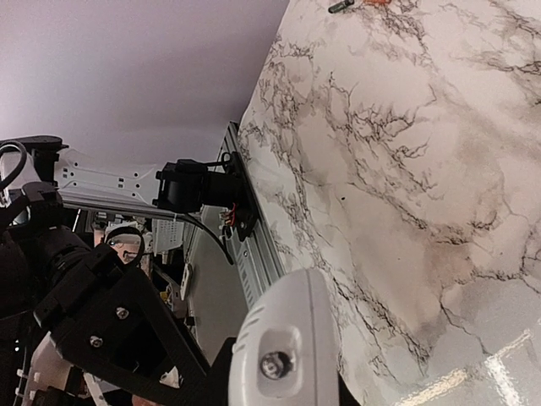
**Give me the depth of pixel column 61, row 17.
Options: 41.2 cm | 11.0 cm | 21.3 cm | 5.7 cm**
41.2 cm

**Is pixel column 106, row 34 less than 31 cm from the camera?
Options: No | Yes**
No

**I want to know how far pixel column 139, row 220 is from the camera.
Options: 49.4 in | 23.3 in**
49.4 in

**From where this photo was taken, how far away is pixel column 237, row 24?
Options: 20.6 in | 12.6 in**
20.6 in

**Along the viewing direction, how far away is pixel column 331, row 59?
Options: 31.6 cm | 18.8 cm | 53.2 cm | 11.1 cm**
31.6 cm

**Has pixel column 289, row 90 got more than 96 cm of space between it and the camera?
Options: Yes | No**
No

